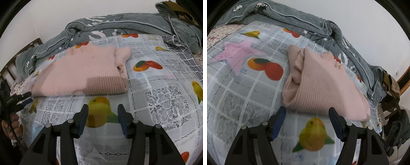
which farther the rumpled grey quilt near [295, 21] or the folded pink ribbed sweater near [321, 86]	The rumpled grey quilt.
estimated depth of the spot at pixel [370, 80]	50.5 cm.
lens-to-spot at pixel [355, 39] distance	59.9 cm.
distance from camera to the spot at pixel [279, 46]	21.5 cm.
nearer of the spot at pixel [278, 74] and the spot at pixel [279, 49]	The spot at pixel [278, 74].
estimated 3D distance, the spot at pixel [313, 93] to the folded pink ribbed sweater near [321, 86]	3.2 cm.
depth to the spot at pixel [313, 93]	12.9 cm.
